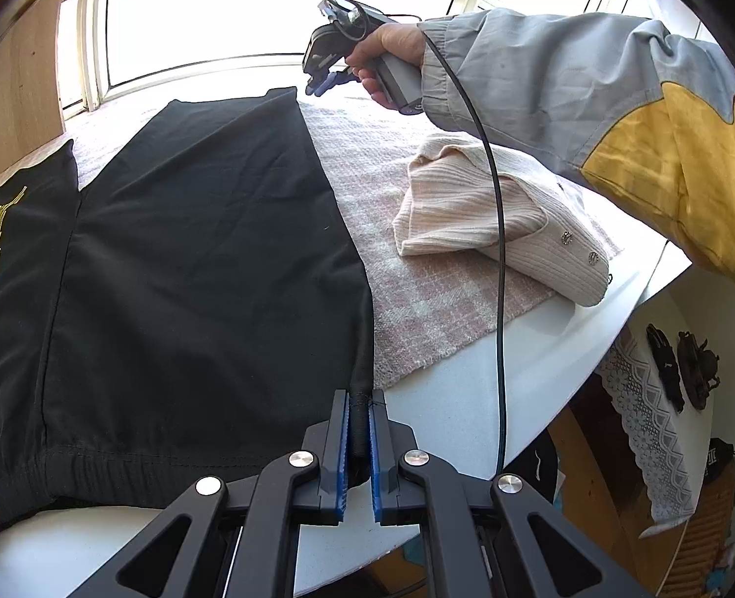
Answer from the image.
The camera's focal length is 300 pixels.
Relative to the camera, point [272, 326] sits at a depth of 6.6 inches.
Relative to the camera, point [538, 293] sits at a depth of 9.6 inches.
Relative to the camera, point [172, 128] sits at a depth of 10.6 inches.
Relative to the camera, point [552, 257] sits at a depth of 8.6 inches.
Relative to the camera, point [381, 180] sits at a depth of 11.0 inches.
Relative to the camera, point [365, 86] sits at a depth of 10.4 inches.
